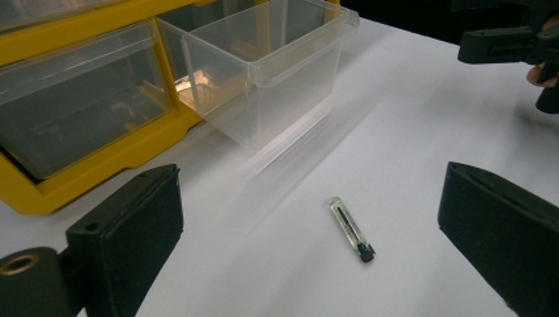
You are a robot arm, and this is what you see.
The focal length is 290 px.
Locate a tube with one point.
[350, 229]
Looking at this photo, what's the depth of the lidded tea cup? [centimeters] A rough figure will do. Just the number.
No lidded tea cup in this image
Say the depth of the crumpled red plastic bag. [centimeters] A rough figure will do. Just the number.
Crumpled red plastic bag not visible
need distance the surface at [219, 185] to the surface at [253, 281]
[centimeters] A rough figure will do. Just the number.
8
